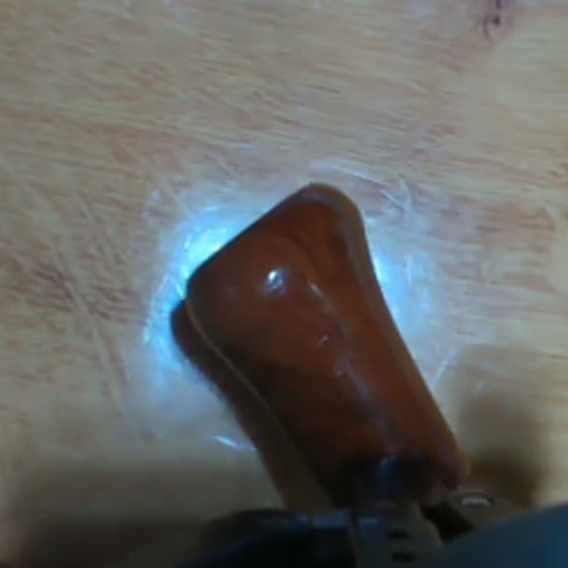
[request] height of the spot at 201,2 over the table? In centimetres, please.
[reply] Approx. 0.0 cm
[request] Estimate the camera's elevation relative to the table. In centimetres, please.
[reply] Approx. 27.5 cm
